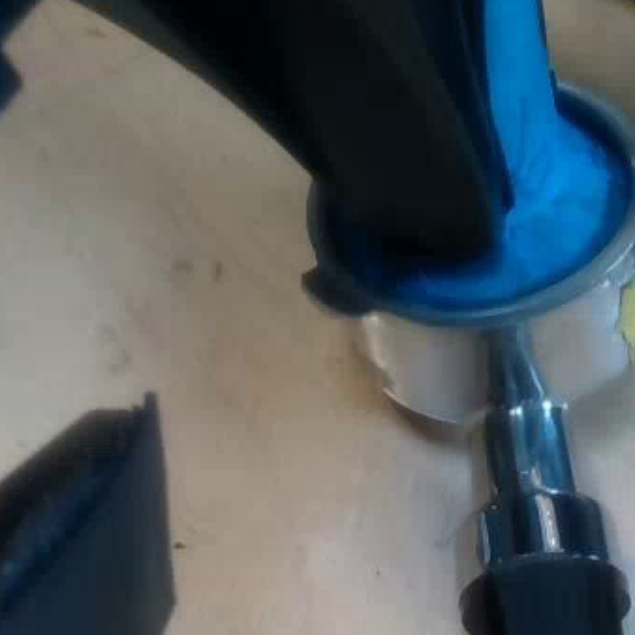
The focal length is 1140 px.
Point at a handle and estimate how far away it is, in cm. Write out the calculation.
Position in the image: (545, 613)
Endpoints: (463, 617), (622, 617)
Span in the image = 622 - 463 = 159 px
Physical span ~ 2.5 cm
Depth = focal length * physical span / span in the image = 1140 * 2.5 / 159 = 17.9 cm
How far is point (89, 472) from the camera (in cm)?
9.6
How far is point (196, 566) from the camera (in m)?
0.194
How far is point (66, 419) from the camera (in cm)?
20.9
